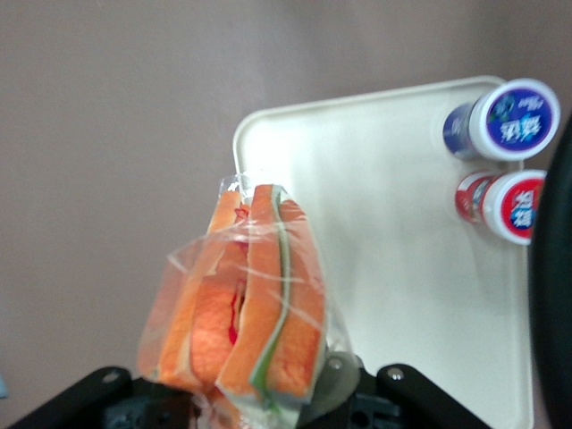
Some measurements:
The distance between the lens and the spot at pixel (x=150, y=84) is 34.2 centimeters.
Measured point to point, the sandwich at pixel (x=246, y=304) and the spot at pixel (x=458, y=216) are 29.2 centimeters apart.
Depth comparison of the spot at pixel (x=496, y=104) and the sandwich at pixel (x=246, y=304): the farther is the spot at pixel (x=496, y=104).
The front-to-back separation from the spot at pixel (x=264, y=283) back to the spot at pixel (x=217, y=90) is 22.6 centimeters.
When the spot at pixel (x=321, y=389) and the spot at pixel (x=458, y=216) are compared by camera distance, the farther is the spot at pixel (x=458, y=216).
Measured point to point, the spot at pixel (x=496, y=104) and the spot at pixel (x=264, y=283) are 22.6 centimeters apart.
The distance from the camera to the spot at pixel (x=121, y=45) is 33.8 centimeters.
